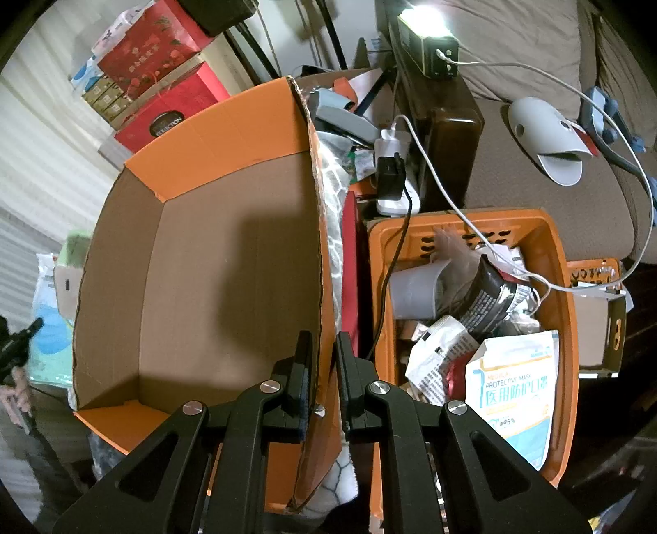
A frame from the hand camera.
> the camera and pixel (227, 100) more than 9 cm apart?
yes
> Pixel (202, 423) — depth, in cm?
5.9 cm
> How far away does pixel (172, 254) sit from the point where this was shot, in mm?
257 mm
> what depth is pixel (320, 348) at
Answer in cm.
9.7 cm
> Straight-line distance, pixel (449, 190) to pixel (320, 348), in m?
0.348 m
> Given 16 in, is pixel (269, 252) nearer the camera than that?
yes
